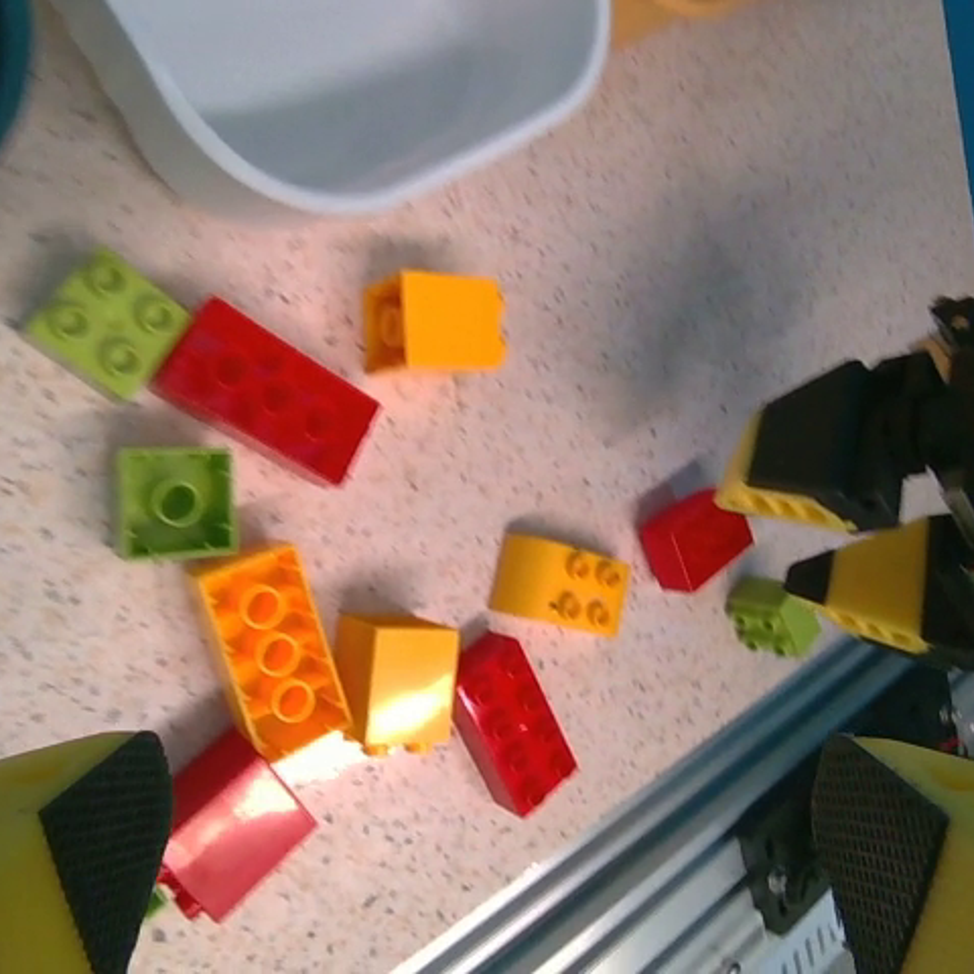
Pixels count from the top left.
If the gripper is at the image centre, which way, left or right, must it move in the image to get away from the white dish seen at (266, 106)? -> right
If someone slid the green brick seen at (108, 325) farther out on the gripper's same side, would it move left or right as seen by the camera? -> left
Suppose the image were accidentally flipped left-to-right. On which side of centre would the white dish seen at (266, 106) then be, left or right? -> right
